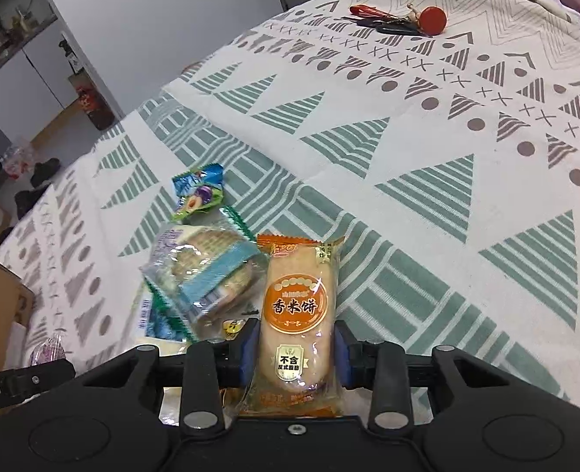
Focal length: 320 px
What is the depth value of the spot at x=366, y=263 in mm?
about 181 millimetres
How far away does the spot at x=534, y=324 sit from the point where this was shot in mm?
about 127 millimetres
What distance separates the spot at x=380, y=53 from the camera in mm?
about 317 millimetres
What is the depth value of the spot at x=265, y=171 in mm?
about 255 millimetres
